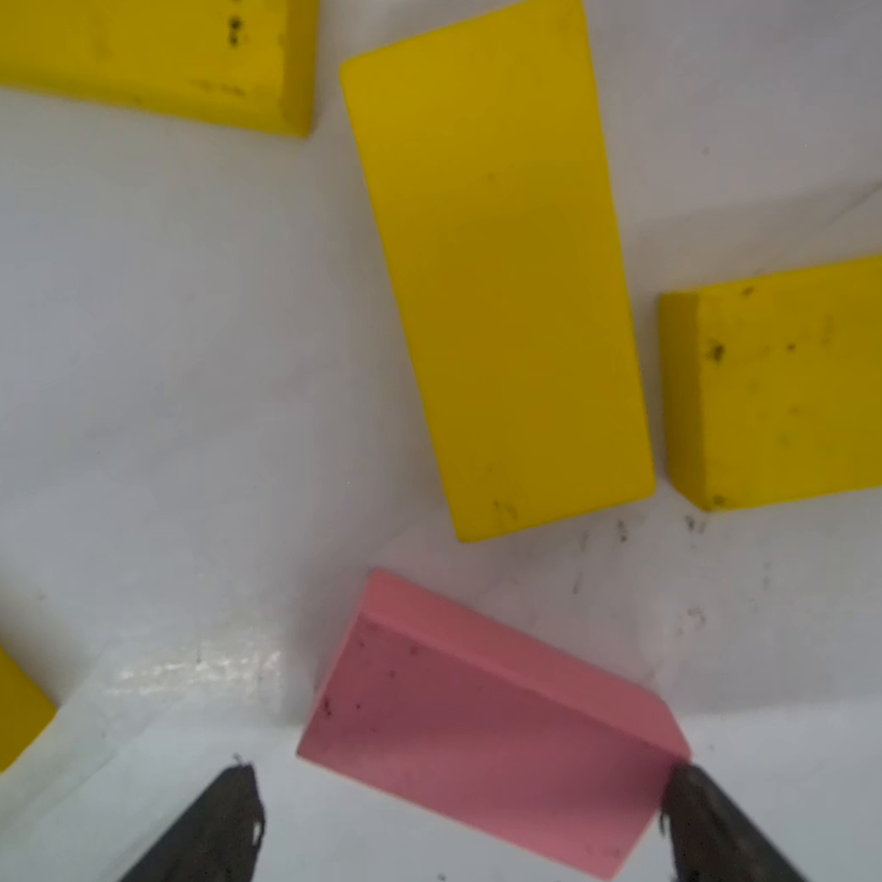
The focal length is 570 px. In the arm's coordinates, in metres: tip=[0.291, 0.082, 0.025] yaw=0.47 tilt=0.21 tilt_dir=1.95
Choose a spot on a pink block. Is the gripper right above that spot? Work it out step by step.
Pink block: pixel (585, 734)
Spot straight below the gripper: (458, 738)
Gap right in the picture ≈ 0.020 m
Gap up in the picture ≈ 0.013 m
Picture right, in the arm's axes = (cos(yaw), sin(yaw)) = (cos(0.47), sin(0.47)) = (0.892, 0.453)
Picture up, in the arm's axes = (-sin(yaw), cos(yaw)) = (-0.453, 0.892)
Move = gap right × picture right + gap up × picture up = 0.020 × (0.892, 0.453) + 0.013 × (-0.453, 0.892) = (0.012, 0.021) m
Goal = tip + move = (0.291, 0.082) + (0.012, 0.021) = (0.303, 0.103) m
Length of the move = √(0.012² + 0.021²) = 0.024 m
Lined up (within 0.02 m)? 0.024 ≥ 0.02, so no
